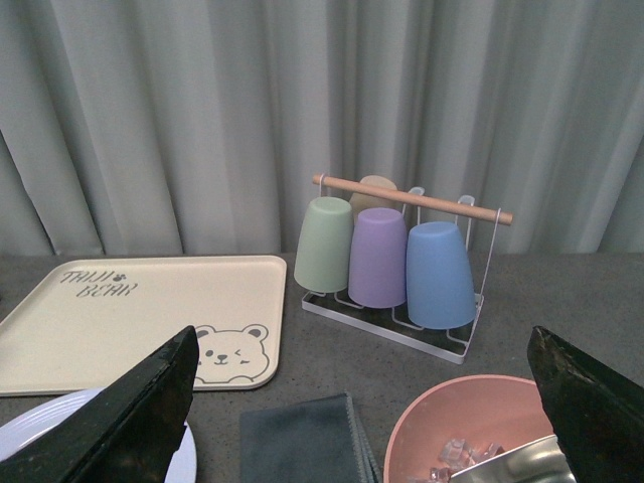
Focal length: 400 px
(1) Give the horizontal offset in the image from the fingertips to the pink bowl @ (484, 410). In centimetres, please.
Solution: Right 13.3 centimetres.
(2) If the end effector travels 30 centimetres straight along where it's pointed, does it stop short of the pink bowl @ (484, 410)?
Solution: Nope.
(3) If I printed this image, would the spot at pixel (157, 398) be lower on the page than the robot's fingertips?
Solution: Yep.
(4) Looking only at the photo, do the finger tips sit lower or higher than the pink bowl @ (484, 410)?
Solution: Higher.
